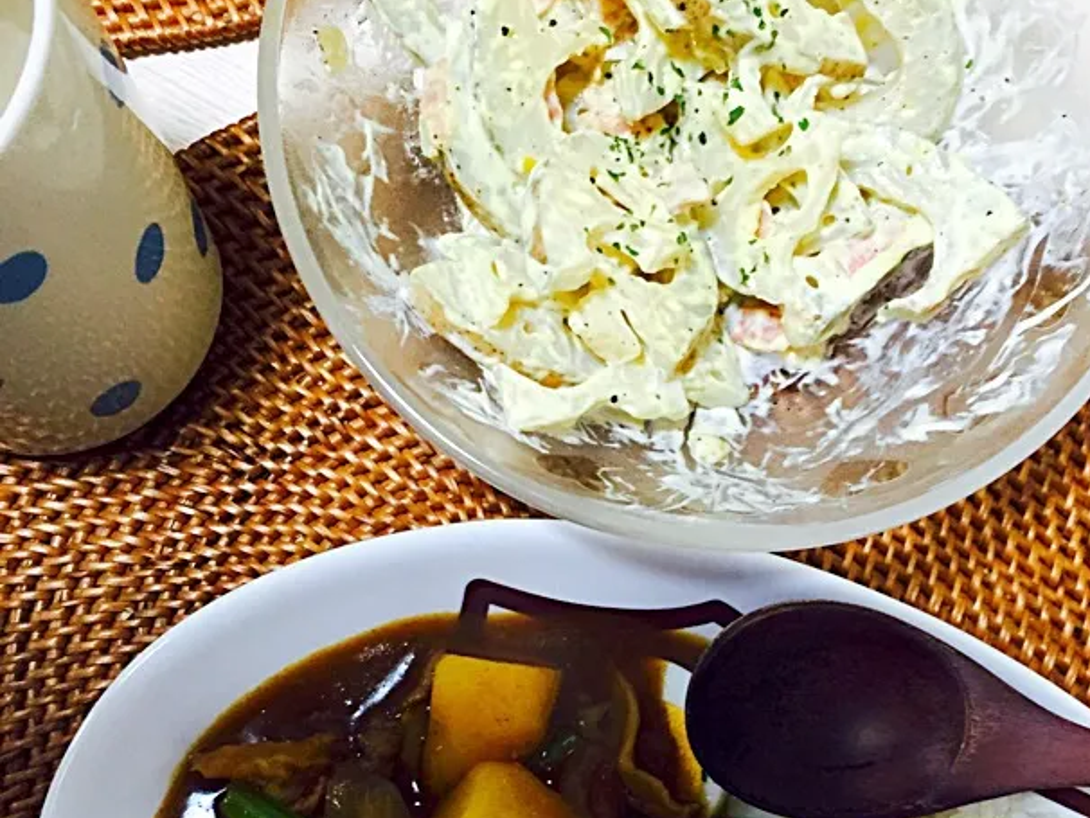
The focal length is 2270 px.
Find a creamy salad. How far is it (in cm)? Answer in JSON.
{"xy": [682, 148], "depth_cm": 47.7}
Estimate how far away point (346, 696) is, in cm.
50.6
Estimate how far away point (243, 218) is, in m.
0.498
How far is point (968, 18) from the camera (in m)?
0.488
